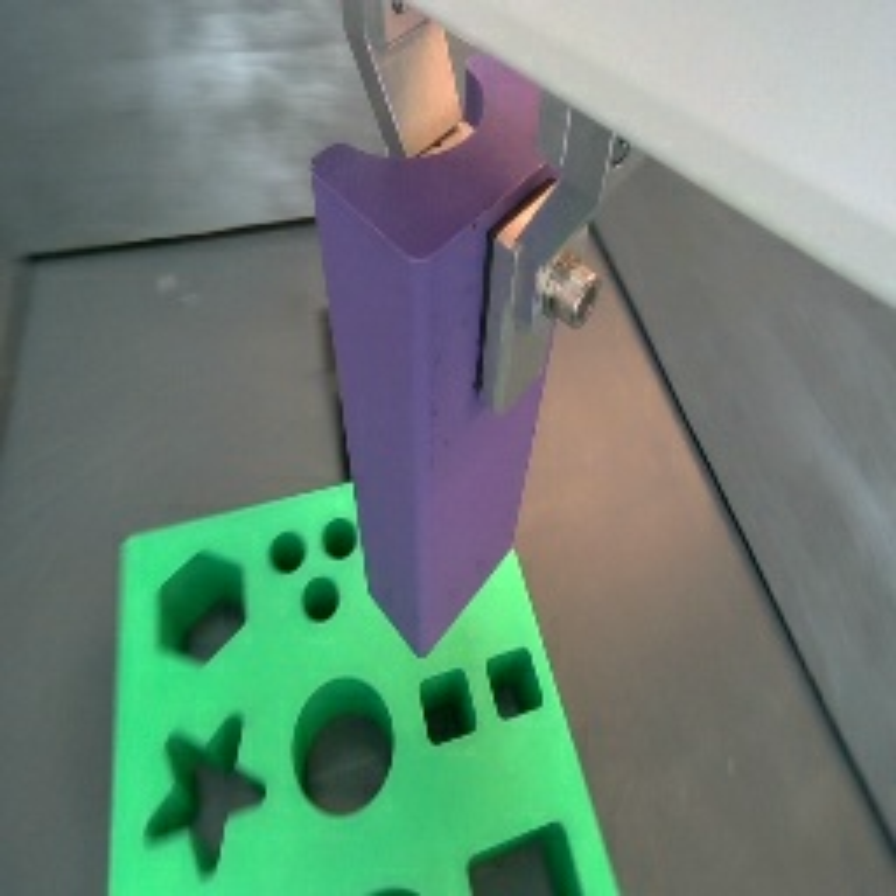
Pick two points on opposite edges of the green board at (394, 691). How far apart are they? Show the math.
Real size ≈ 23.2 cm
Edge pixels: (120, 691), (554, 691)
Apparent size = 554 − 120 = 434 px
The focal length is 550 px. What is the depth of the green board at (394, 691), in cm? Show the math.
Distance = focal length × real size ÷ apparent size = 550 × 23.2 ÷ 434 = 29.4 cm
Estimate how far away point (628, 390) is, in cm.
47.4
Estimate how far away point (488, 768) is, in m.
0.282
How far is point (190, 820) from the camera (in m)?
0.291
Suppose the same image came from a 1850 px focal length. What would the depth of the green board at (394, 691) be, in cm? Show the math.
Distance = focal length × real size ÷ apparent size = 1850 × 23.2 ÷ 434 = 98.9 cm
